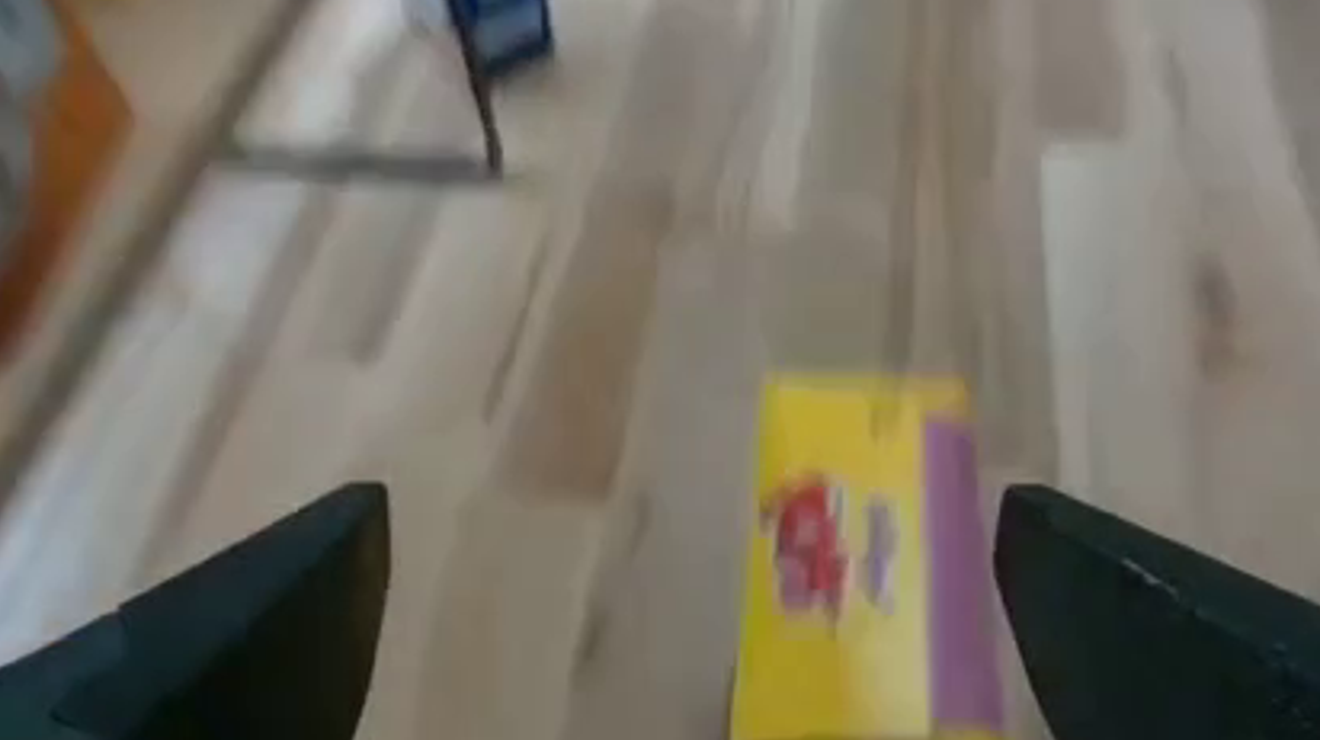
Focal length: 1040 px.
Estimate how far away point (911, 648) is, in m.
0.155
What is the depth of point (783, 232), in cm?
38.3
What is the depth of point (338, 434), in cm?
35.0
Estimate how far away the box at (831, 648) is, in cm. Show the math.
Actual span ~ 3.8 cm
Edges: (741, 648), (991, 648)
Apparent span = 991 - 741 = 250 px
Distance = focal length * actual span / apparent span = 1040 * 3.8 / 250 = 15.8 cm
